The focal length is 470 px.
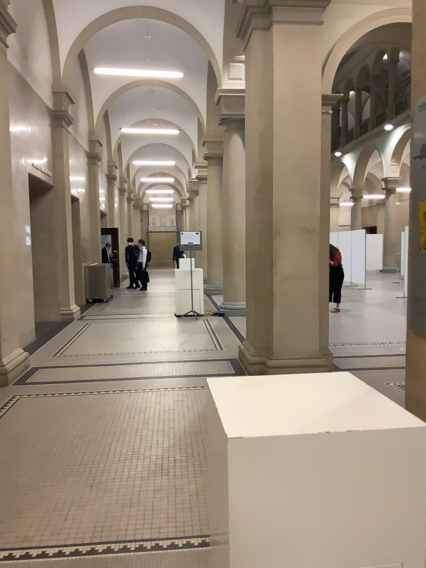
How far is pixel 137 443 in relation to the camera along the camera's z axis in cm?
357

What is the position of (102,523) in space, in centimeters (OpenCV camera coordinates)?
(-60, 135, 258)

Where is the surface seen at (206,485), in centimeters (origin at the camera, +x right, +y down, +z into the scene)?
(-2, 75, 170)

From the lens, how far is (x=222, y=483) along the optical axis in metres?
1.60

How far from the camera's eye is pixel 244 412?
4.90ft

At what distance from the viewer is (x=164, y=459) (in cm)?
332

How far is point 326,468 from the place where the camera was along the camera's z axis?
1.35 meters

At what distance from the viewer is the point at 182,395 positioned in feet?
15.4

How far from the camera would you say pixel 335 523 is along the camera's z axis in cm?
137

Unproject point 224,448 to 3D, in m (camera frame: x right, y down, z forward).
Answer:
(0.04, 0.55, 1.51)

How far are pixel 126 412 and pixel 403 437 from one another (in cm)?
323

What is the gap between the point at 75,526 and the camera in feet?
8.40

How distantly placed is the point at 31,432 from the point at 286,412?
3.00m

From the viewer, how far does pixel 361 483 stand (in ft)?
4.49
